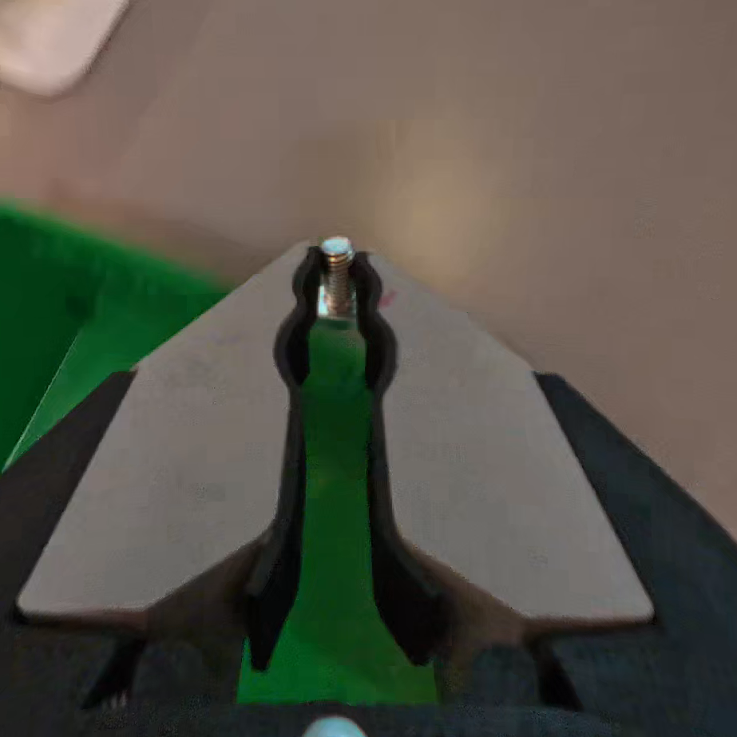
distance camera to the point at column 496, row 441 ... 3.4 inches
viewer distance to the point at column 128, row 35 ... 15.1 inches
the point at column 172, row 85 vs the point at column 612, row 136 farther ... the point at column 172, row 85
